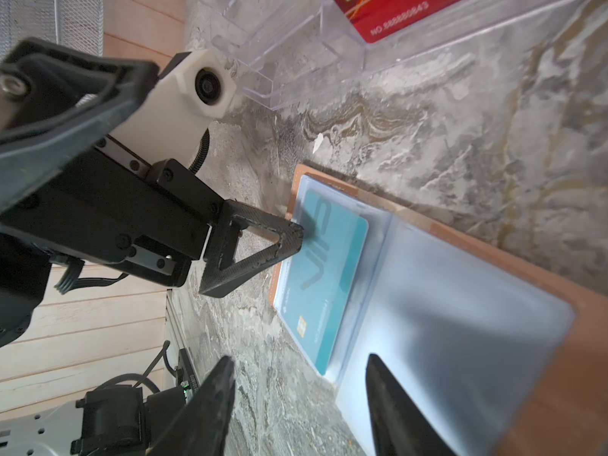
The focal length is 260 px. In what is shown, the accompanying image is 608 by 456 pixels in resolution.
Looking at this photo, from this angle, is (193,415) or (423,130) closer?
(193,415)

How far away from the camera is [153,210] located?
0.151 meters

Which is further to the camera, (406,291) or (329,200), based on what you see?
(329,200)

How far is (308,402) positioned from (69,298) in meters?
0.627

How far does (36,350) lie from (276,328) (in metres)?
0.654

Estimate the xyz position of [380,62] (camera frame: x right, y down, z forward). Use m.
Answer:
(0.037, -0.076, 0.125)

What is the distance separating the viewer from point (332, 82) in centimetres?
15.2

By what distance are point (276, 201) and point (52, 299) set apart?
0.616 metres

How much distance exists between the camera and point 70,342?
22.00 inches

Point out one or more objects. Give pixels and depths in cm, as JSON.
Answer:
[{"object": "teal card", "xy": [330, 276], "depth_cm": 14.0}]

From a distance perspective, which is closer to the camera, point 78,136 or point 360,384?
point 78,136

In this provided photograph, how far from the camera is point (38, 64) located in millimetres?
91

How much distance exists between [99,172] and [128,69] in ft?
0.257

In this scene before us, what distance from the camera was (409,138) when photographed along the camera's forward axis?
0.372ft

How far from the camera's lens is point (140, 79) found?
0.070 meters

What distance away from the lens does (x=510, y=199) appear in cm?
8.5

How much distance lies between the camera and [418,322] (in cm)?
10.1

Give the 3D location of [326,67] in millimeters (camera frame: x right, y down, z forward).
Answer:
(14, -92, 155)
